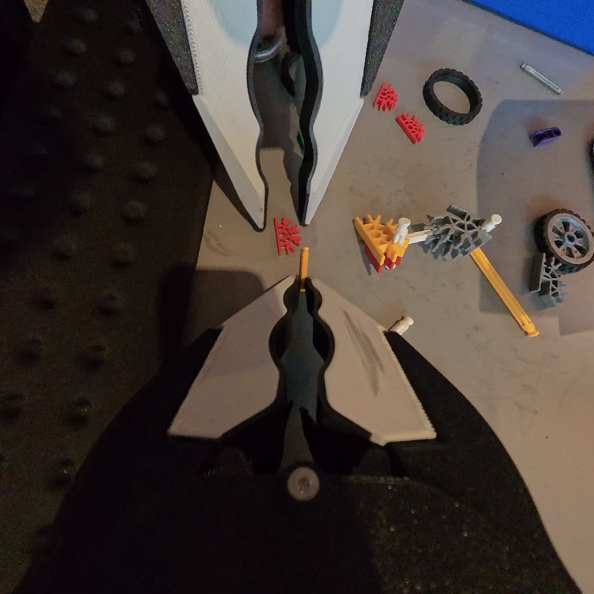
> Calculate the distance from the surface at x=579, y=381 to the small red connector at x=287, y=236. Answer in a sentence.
From the surface at x=579, y=381 to the small red connector at x=287, y=236 it is 8.1 inches.
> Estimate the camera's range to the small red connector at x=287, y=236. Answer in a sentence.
Seen from the camera, the small red connector at x=287, y=236 lies at a depth of 6.5 inches.
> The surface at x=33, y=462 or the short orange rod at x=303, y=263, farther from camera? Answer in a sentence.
When the surface at x=33, y=462 and the short orange rod at x=303, y=263 are compared by camera distance, the farther is the short orange rod at x=303, y=263.
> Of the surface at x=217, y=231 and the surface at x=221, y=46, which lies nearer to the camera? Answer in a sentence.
The nearer to the camera, of the surface at x=217, y=231 and the surface at x=221, y=46, is the surface at x=221, y=46.
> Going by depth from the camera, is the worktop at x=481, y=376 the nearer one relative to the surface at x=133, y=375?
No
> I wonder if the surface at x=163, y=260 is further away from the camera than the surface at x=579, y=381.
No
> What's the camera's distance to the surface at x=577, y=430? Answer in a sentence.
The distance from the camera to the surface at x=577, y=430 comes out to 6.3 inches.
